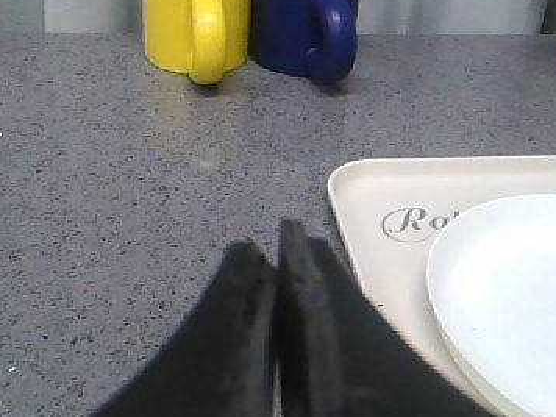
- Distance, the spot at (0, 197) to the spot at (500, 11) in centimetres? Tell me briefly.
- About 48.0 centimeters, straight-line.
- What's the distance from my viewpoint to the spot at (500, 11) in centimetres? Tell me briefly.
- About 70.2 centimeters from the camera.
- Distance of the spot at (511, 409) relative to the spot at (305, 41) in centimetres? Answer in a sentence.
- I get 34.5 centimeters.
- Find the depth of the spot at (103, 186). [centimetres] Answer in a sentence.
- It's 46.9 centimeters away.
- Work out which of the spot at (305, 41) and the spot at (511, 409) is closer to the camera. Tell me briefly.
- Going with the spot at (511, 409).
